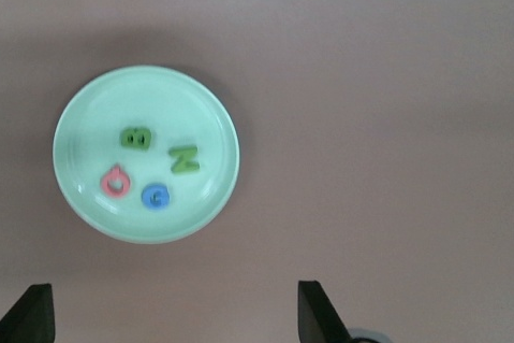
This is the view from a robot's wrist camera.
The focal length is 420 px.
Q1. How far do I need to slide sideways to line up with the mint green plate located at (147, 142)? (Unit: inches)
A1. 1.9 left

Q2. From the fingertips, how far forward (along the gripper axis) is the mint green plate? (Unit: inches) Just the number.
A2. 11.8

Q3. how much up/down does the arm need to go, in the end effector's frame, to face the mint green plate straight on
(Unit: inches)
A3. 0.8 up

